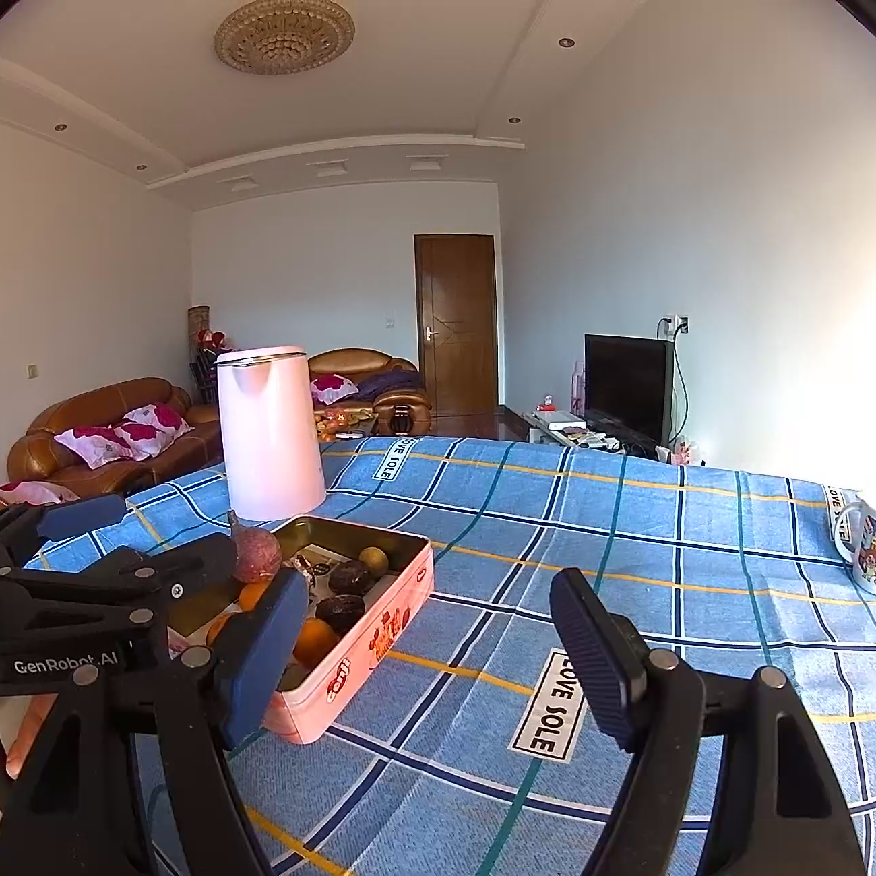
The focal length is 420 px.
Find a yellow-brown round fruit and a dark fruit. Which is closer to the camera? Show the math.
Yellow-brown round fruit: at (319, 637), depth ~ 25.7 cm
Dark fruit: at (352, 579), depth ~ 33.6 cm
Comparison: 25.7 < 33.6
Closer to the camera: yellow-brown round fruit
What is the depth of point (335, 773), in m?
0.177
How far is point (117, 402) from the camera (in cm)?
239.3
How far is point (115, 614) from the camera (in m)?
0.086
